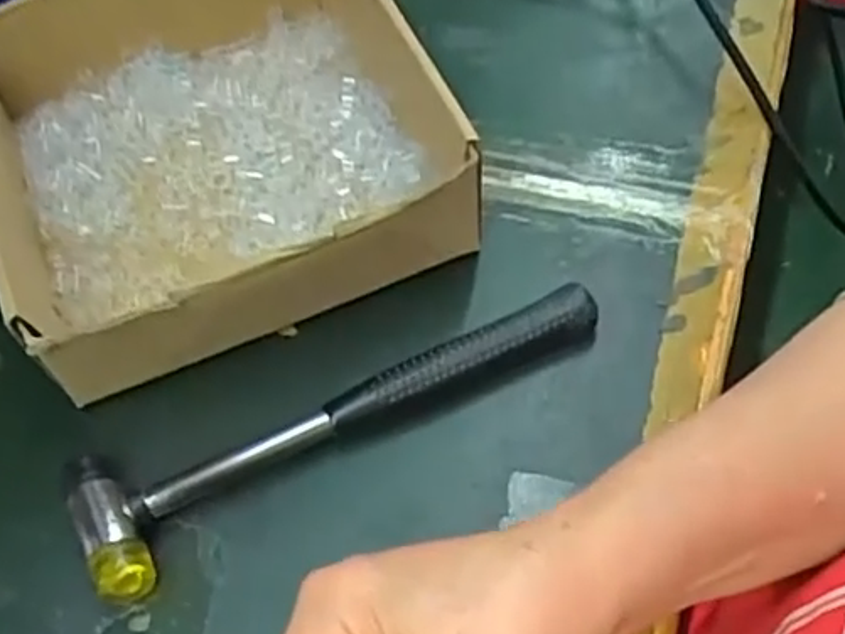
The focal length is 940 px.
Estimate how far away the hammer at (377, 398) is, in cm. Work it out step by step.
Opposite edges: (72, 524), (593, 335)
True span across the line of sight: about 23.9 cm
Span in the image = sqrt((593 - 72)^2 + (524 - 335)^2) = 554 px
Distance from the camera = focal length * true span / span in the image = 940 * 23.9 / 554 = 40.6 cm
